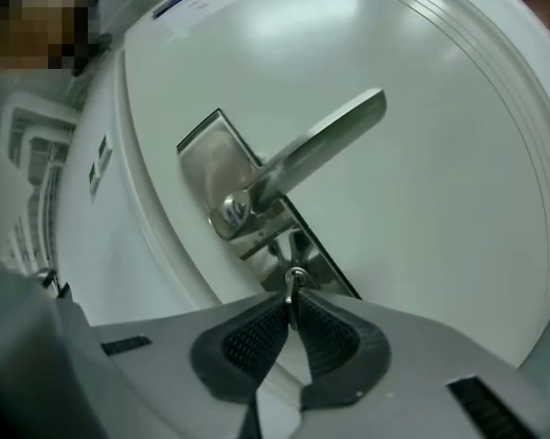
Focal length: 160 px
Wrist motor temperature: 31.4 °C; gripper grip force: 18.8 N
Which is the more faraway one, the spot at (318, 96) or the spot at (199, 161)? the spot at (199, 161)
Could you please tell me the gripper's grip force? 18.8 N
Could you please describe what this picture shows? A gripper with two dark, textured fingertips is holding a key at the lock beneath a metal lever handle on a pale door.
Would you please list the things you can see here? I can see a pale door, a metal lever handle on a backplate, a lock, a key, light switches on the wall and the gripper's fingers.
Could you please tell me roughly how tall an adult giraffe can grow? An adult giraffe can grow to about 5.5 metres tall.
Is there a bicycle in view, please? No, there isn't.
